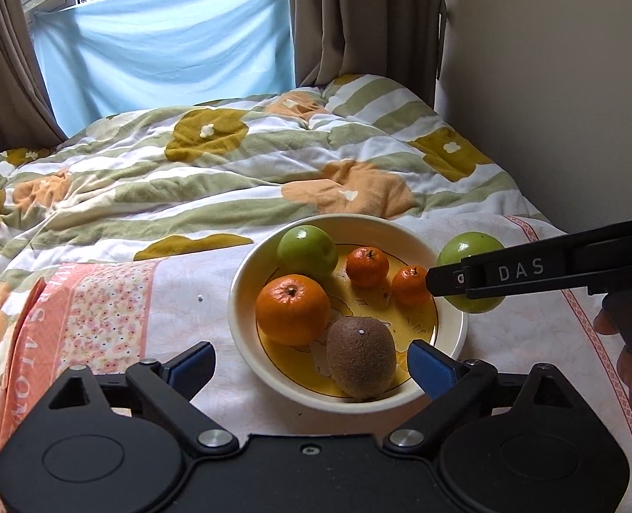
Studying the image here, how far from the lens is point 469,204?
66.0cm

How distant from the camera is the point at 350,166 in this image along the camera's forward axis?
0.78 meters

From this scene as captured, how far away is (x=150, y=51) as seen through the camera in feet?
3.50

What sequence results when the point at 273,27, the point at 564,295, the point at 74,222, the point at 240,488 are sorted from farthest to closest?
the point at 273,27, the point at 74,222, the point at 564,295, the point at 240,488

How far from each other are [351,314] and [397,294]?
44 mm

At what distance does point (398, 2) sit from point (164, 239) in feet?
3.99

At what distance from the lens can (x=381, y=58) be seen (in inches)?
42.86

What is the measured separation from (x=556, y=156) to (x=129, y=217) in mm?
1180

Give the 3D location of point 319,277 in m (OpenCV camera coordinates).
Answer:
(0.003, 0.018, 0.281)

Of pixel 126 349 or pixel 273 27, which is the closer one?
pixel 126 349

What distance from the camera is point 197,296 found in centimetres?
30.5

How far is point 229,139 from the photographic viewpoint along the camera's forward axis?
81.3 centimetres

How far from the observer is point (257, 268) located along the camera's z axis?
0.965 feet

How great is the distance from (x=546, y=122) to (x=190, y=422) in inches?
42.57

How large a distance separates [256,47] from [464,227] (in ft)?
4.22

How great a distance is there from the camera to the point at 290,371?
0.24 metres

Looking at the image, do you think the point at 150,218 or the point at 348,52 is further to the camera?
the point at 348,52

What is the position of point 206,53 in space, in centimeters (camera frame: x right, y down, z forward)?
(-47.0, -89.4, 115.5)

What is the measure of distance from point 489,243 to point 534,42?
0.97 metres

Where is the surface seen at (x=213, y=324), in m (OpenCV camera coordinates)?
(-0.094, 0.062, 0.283)

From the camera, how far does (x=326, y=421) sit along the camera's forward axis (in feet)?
0.73

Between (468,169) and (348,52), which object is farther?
(348,52)

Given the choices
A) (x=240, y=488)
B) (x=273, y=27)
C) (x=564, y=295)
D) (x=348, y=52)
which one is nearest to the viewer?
(x=240, y=488)
